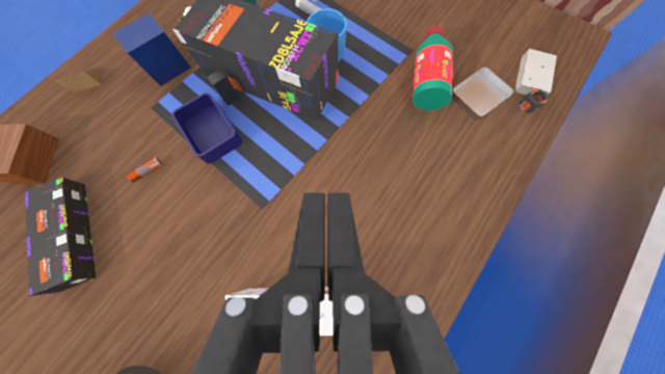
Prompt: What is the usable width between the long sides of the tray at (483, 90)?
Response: 2.5 in

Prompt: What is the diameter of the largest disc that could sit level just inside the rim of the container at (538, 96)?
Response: 0.8 in

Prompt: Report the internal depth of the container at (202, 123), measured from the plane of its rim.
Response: 1.1 in

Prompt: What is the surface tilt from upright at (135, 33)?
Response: 90 degrees

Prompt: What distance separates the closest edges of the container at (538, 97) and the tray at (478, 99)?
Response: 0.8 in

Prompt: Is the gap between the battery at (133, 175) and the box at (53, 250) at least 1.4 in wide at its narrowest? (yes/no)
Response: yes

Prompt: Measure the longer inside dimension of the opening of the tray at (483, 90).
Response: 3.0 in

